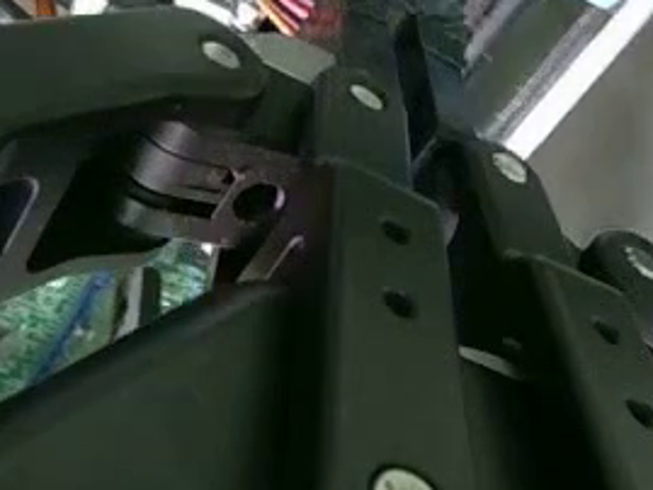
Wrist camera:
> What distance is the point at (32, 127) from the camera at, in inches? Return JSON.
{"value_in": 3}
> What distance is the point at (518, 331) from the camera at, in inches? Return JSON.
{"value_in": 4}
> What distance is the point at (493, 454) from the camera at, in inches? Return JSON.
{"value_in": 3}
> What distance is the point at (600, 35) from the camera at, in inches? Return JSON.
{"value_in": 7}
